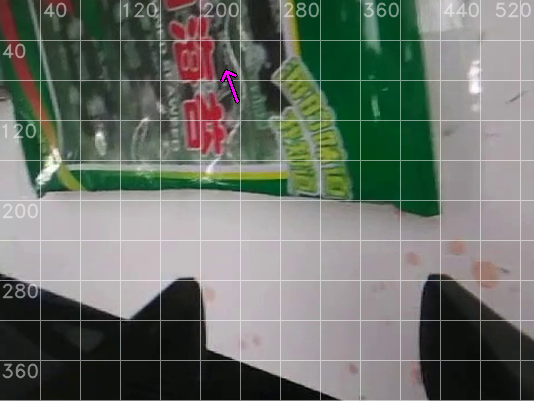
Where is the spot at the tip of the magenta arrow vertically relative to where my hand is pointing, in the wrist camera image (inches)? In the wrist camera image, the vertical offset of the spot at the tip of the magenta arrow from the gripper's pointing line is 1.6 inches up.
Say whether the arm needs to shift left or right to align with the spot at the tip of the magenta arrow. In this image, the spot at the tip of the magenta arrow sits on the gripper's left.
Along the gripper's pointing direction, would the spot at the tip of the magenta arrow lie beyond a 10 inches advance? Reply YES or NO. NO
